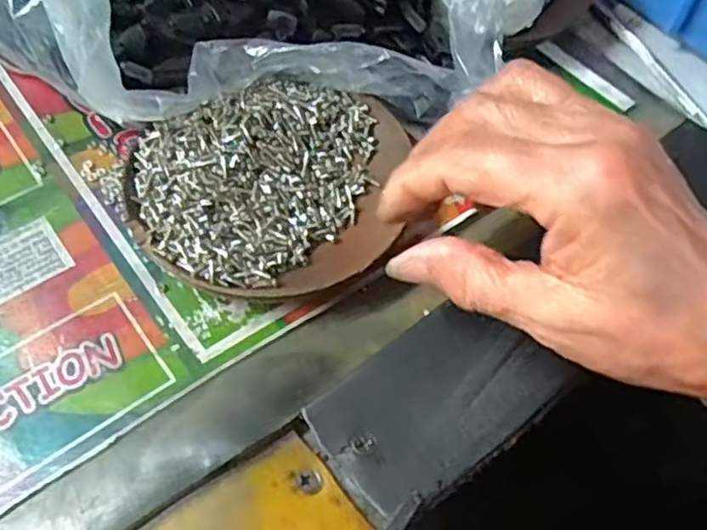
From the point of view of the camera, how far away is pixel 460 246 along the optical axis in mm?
212

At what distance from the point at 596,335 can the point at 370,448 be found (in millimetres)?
81

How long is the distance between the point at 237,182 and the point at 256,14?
0.277ft

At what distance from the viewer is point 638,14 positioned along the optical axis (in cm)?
36.3

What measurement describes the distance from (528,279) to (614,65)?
197 mm

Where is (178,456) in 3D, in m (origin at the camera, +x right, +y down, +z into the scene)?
(-0.057, 0.063, 0.219)

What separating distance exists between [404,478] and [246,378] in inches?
2.56

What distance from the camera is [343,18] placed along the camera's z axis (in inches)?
12.12

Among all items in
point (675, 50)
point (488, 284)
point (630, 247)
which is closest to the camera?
point (630, 247)

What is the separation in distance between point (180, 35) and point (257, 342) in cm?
13.8

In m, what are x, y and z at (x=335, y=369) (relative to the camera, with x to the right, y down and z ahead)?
(-0.007, 0.038, 0.242)

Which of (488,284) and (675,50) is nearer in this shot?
(488,284)

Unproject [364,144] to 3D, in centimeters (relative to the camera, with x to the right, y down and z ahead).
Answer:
(0.5, -5.2, 28.7)

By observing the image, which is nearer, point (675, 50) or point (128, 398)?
point (128, 398)

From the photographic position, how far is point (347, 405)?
226 millimetres

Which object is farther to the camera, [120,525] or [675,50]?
[675,50]

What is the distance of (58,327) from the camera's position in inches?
9.70

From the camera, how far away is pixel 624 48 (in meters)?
0.351

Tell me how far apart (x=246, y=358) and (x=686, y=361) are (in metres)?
0.142

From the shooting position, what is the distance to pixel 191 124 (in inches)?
10.63

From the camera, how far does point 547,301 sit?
0.198 meters

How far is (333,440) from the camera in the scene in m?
0.220

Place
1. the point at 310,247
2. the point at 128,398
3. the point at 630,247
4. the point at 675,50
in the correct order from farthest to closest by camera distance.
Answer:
the point at 675,50 > the point at 310,247 > the point at 128,398 > the point at 630,247
